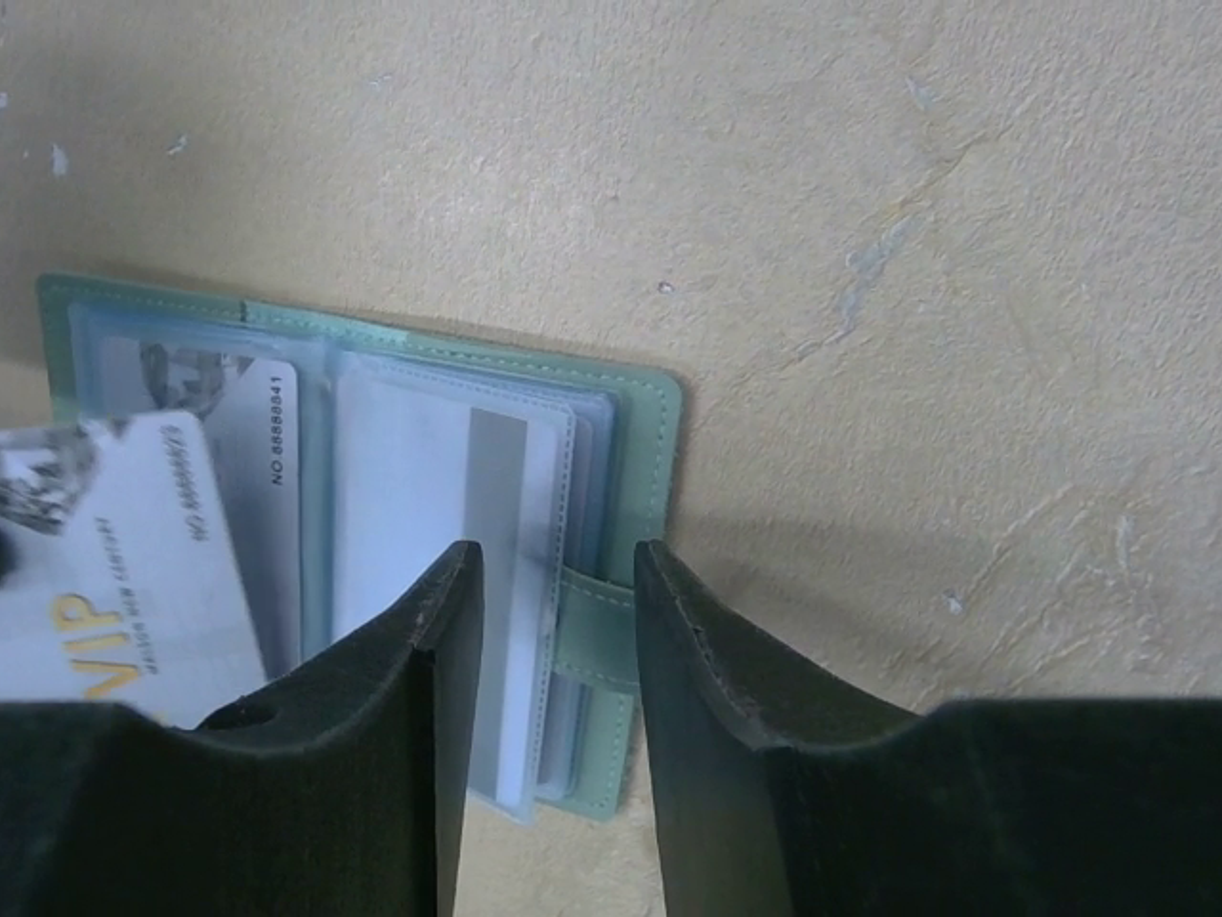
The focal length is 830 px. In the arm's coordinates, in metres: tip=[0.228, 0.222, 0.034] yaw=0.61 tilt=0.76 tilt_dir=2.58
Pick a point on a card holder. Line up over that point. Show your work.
Card holder: pixel (512, 405)
Where the gripper would land: (573, 543)
Gap right in the image ≈ -0.011 m
Gap up in the image ≈ 0.026 m
Image right, in the arm's axes = (cos(yaw), sin(yaw)) = (cos(0.61), sin(0.61)) = (0.820, 0.573)
Image up, in the arm's axes = (-sin(yaw), cos(yaw)) = (-0.573, 0.820)
Move = gap right * image right + gap up * image up = -0.011 * (0.820, 0.573) + 0.026 * (-0.573, 0.820) = (-0.024, 0.015) m
Goal = tip + move = (0.228, 0.222) + (-0.024, 0.015) = (0.204, 0.237) m
Distance to move = sqrt((-0.024)^2 + 0.015^2) = 0.028 m
Lined up already (within 0.02 m)? 0.028 >= 0.02, so no
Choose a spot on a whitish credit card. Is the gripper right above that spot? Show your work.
Whitish credit card: pixel (113, 621)
Where the gripper would land: (573, 543)
Gap right in the image ≈ -0.089 m
Gap up in the image ≈ -0.017 m
Image right, in the arm's axes = (cos(yaw), sin(yaw)) = (cos(0.61), sin(0.61)) = (0.820, 0.573)
Image up, in the arm's axes = (-sin(yaw), cos(yaw)) = (-0.573, 0.820)
Move = gap right * image right + gap up * image up = -0.089 * (0.820, 0.573) + (-0.017) * (-0.573, 0.820) = (-0.063, -0.065) m
Goal = tip + move = (0.228, 0.222) + (-0.063, -0.065) = (0.165, 0.157) m
Distance to move = sqrt((-0.063)^2 + (-0.065)^2) = 0.091 m
Lined up (within 0.02 m)? 0.091 >= 0.02, so no
